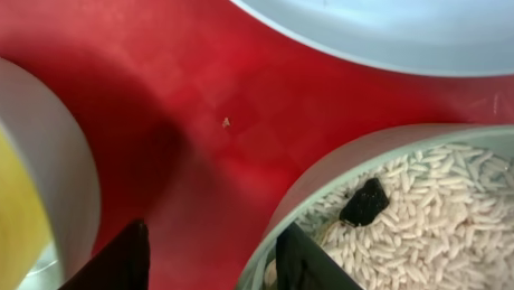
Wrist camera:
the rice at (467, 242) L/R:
right
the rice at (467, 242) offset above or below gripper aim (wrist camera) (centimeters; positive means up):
-1.9
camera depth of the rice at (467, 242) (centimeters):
11.6
